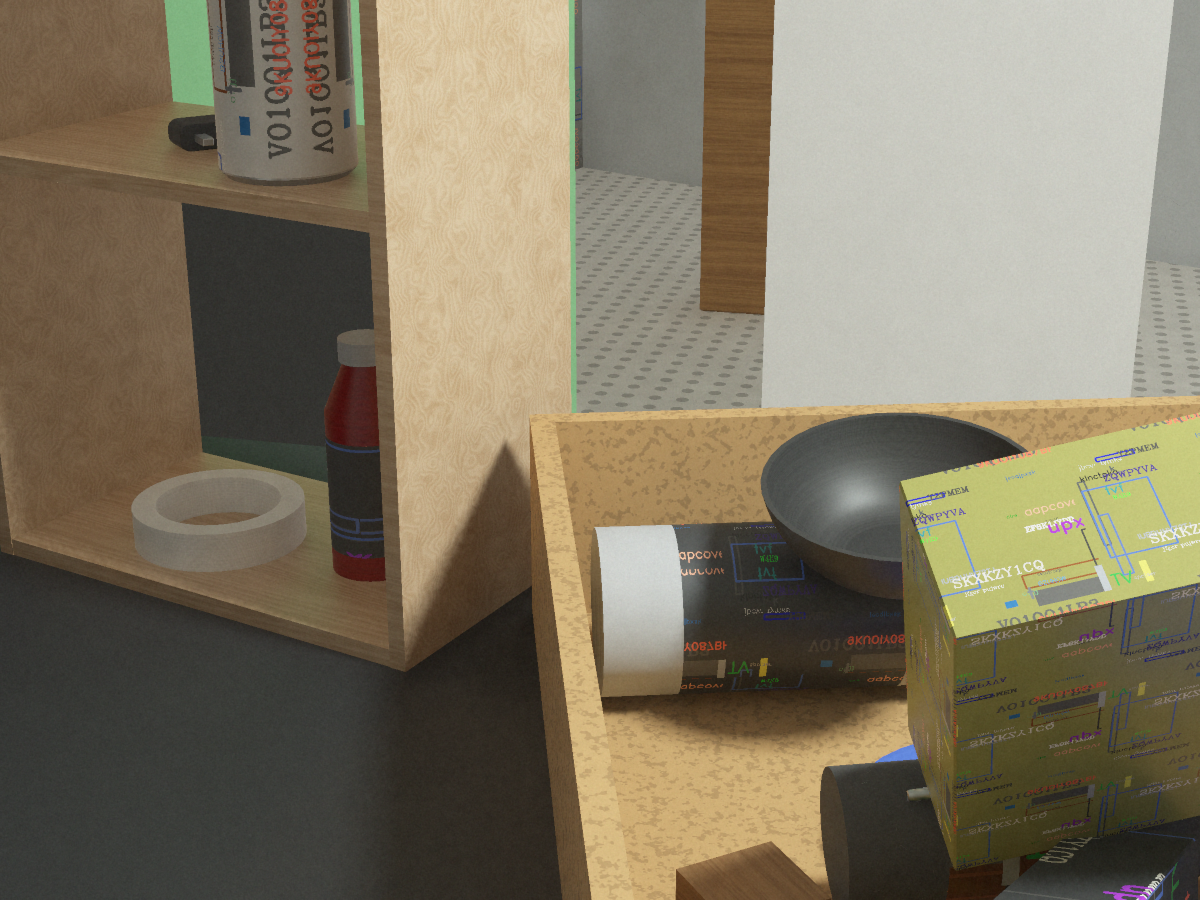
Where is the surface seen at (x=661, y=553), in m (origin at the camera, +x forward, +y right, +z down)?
(0.931, 0.031, 0.052)

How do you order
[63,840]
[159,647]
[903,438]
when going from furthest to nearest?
[159,647]
[903,438]
[63,840]

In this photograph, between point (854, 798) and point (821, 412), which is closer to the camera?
point (854, 798)

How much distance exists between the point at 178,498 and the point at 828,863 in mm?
545

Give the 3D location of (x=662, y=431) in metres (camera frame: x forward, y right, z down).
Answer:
(1.022, 0.035, -0.010)

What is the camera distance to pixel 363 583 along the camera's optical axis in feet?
3.535

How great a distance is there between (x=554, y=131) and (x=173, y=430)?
0.378 metres

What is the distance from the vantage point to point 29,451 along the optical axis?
113.6cm

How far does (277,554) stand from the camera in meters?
1.109

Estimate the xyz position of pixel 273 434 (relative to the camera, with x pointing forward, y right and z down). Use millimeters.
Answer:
(2320, -410, -19)

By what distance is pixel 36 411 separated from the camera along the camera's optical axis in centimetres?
113.5

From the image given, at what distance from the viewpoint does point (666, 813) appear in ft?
2.827

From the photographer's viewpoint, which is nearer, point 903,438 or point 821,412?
point 903,438

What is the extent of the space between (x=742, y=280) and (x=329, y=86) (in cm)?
272.2

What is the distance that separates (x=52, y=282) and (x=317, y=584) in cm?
25.3

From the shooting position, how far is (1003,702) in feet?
2.023

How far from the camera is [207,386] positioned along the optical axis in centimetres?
231.8

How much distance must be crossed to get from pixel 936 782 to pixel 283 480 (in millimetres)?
576

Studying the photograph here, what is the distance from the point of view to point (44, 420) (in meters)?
1.142

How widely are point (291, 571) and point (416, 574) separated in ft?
0.438

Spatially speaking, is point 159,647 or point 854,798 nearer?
point 854,798

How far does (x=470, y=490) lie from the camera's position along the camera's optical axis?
1.021 meters

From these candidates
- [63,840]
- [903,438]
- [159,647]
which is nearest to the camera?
[63,840]
